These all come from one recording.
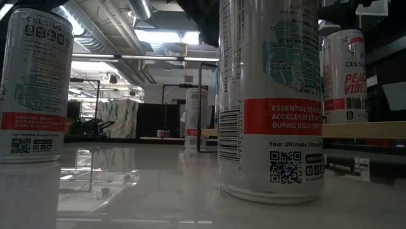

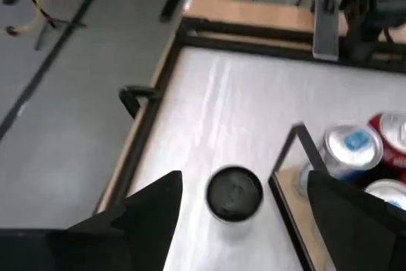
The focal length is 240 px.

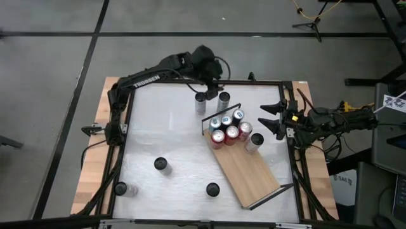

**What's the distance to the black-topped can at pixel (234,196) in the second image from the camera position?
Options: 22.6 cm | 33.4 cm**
22.6 cm

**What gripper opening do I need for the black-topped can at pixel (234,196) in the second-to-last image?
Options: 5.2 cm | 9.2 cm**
5.2 cm

